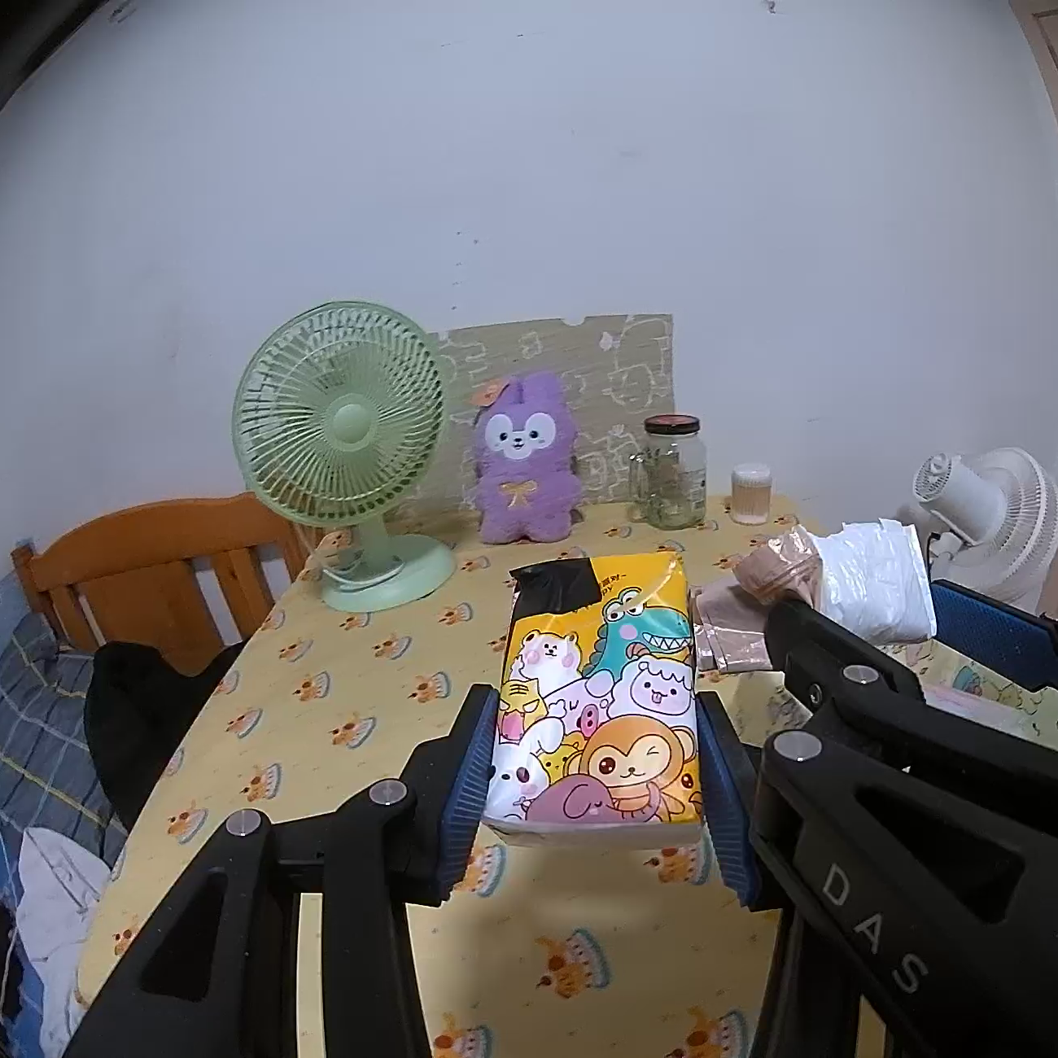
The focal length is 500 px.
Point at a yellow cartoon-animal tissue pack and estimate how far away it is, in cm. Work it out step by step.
Location: (605, 692)
Edges: (499, 706), (696, 696)
Size in pixels = √((696 - 499)² + (706 - 696)²) = 197 px
Real size ≈ 4.6 cm
Distance from the camera = focal length × real size / size in pixels = 500 × 4.6 / 197 = 11.7 cm
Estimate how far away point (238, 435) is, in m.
0.357
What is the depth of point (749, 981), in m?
0.174
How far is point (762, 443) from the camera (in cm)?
74.1
